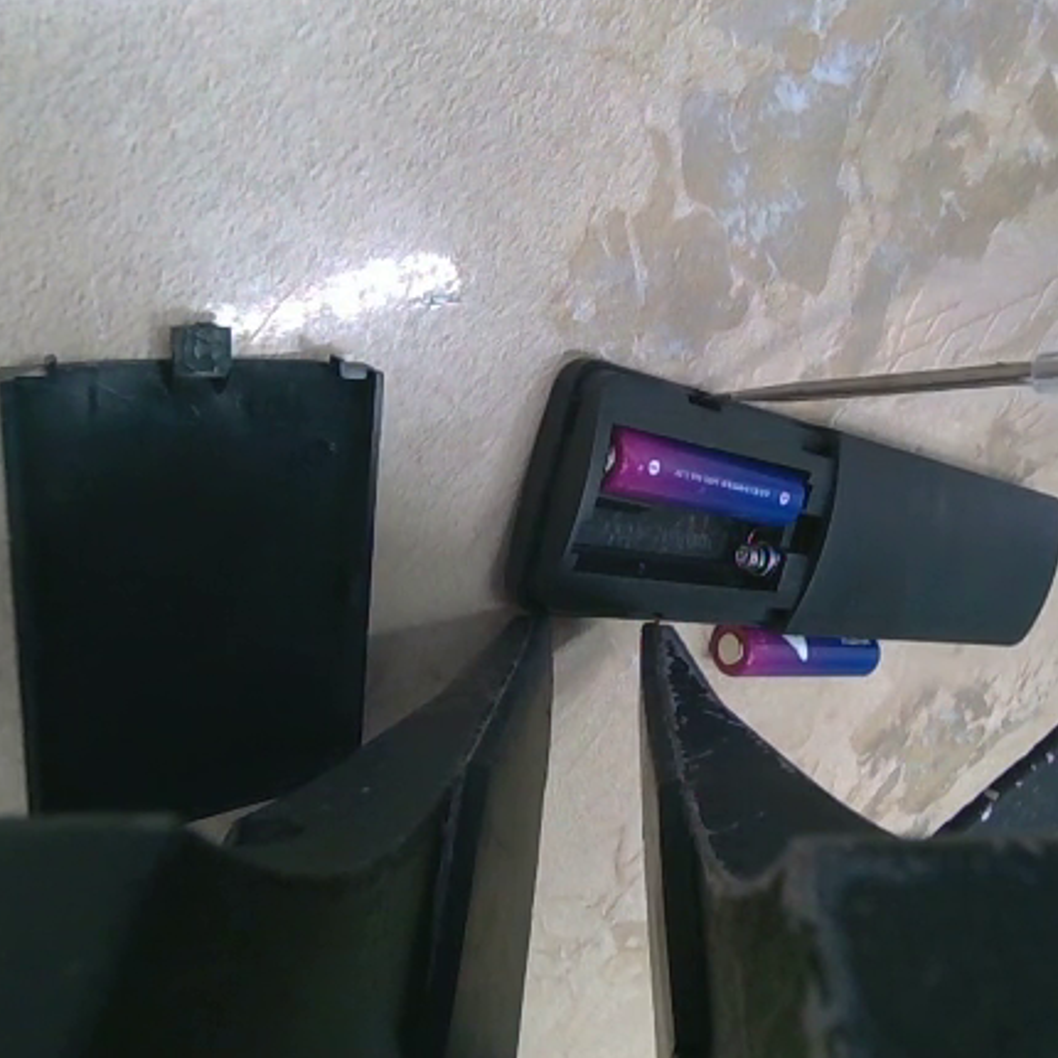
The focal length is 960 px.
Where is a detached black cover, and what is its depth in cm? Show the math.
Location: (190, 495)
Opposite edges: (13, 570), (370, 570)
Size in the image = 370 − 13 = 357 px
True size ≈ 3.9 cm
Depth = focal length × true size / size in the image = 960 × 3.9 / 357 = 10.5 cm
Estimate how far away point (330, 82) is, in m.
0.105
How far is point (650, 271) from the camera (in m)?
0.142
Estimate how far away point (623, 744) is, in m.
0.175
